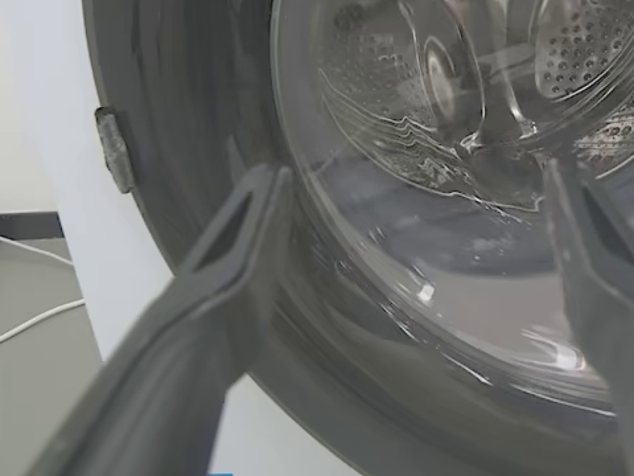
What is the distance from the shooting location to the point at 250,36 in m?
0.362

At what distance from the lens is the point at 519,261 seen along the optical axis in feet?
1.418

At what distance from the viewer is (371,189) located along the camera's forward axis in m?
0.451

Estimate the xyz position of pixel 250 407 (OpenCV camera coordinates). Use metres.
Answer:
(-0.047, 0.125, 0.523)

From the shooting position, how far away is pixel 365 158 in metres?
0.447

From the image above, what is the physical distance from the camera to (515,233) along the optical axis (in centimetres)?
44.7

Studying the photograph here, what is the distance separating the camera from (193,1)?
0.339 m

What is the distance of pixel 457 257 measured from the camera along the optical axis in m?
0.446

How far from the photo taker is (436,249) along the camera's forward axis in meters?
0.449

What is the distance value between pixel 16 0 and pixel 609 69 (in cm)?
36.1

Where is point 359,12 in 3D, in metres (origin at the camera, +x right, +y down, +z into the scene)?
(0.026, -0.141, 0.396)

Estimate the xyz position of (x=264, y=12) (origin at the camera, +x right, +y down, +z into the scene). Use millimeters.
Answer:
(-30, -125, 359)

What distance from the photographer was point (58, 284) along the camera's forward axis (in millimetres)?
1097
